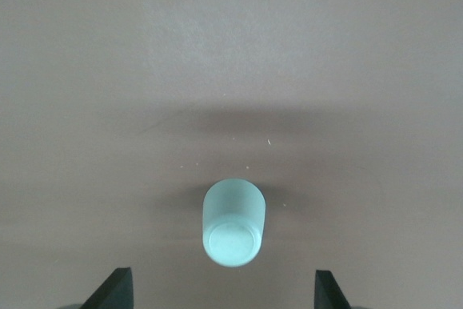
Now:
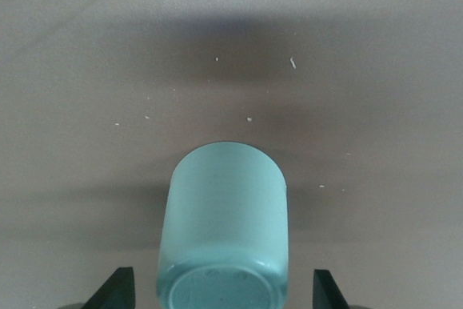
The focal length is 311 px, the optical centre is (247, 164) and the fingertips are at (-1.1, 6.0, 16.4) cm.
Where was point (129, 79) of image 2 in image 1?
[192, 145]
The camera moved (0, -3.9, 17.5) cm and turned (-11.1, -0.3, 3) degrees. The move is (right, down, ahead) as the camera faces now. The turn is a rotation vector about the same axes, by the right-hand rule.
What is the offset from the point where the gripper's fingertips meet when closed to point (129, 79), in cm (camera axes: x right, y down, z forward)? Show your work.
Match in image 1: (192, 145)
Lens distortion: small
With the camera's turn undone = (192, 145) rotated by (11.1, 0.3, -3) degrees = (189, 86)
Shift in x = 189 - 129 = 60 px
Pixels from centre = 189 - 247 = -58 px
Depth = (focal length * move right - pixels from centre * move ahead) / shift = (311 * 0 - (-58) * 17.5) / 60 = (0 - (-1015)) / 60 = 1015 / 60 = 16.9 cm
Right of the camera = (x - centre x) * depth / focal length = (129 - 247) * 16.9 / 311 = -6.4 cm
Down from the camera = (y - centre y) * depth / focal length = (79 - 164) * 16.9 / 311 = -4.6 cm
From the fingertips = (right, down, depth) - fingertips = (-6.4, -4.6, 16.9) - (-1.1, 6.0, 16.4) = (-5.3, -10.6, 0.5) cm
Would closing now pinch that exact spot? no
